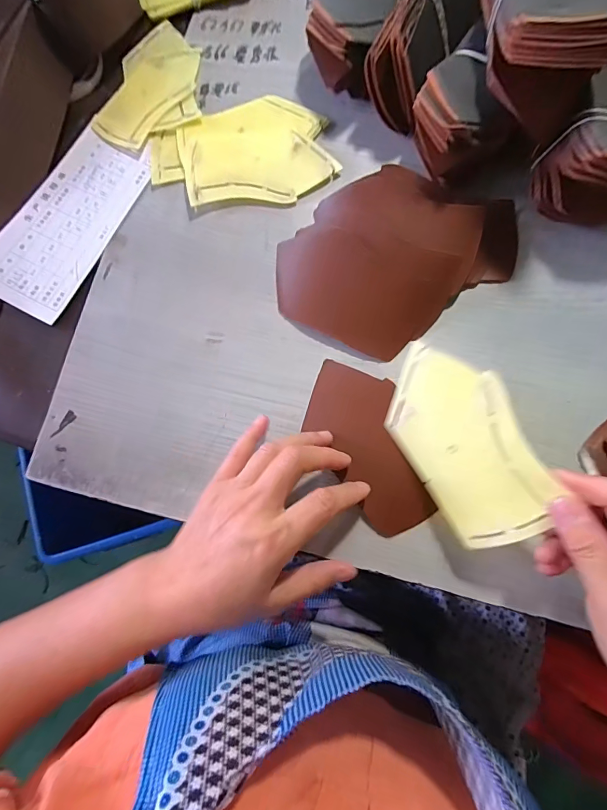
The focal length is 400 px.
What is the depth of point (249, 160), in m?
0.370
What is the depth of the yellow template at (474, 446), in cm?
27.7
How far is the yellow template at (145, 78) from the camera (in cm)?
40.0
